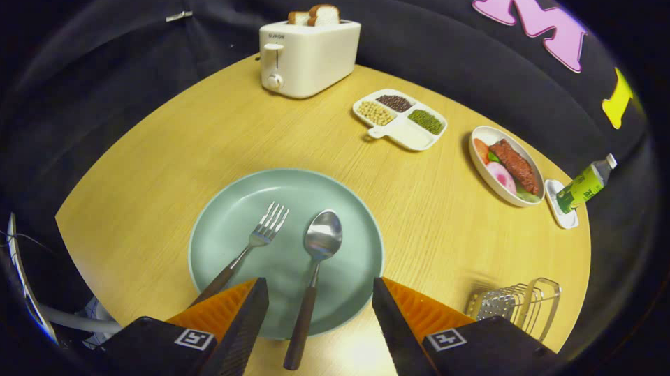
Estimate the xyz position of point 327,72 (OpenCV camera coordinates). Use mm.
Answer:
(-13, -263, 398)

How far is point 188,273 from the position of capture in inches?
7.84

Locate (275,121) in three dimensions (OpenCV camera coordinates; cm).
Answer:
(-10.0, -13.2, 36.7)

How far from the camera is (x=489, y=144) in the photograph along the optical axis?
0.41m

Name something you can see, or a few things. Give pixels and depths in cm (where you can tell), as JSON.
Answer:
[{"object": "toaster", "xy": [307, 55], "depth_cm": 32.3}, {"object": "wood-grain table", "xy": [446, 228], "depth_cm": 27.7}, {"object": "wire cutlery holder", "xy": [519, 303]}, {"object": "plate", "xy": [236, 228], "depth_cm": 23.4}]

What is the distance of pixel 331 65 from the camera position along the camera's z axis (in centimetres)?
39.2

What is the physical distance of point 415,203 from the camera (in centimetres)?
29.7

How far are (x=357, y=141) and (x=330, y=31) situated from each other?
23.8cm

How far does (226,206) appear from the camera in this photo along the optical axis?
0.790 feet

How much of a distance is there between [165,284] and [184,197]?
0.436 feet

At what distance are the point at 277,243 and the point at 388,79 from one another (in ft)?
1.79

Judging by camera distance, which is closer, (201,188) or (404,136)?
(201,188)

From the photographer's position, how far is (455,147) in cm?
39.4

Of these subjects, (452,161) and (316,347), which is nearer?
(316,347)

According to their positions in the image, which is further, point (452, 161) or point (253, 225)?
point (452, 161)

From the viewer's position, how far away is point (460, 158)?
0.38 metres

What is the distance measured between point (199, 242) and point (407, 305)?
0.697 feet

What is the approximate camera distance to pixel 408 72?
556mm
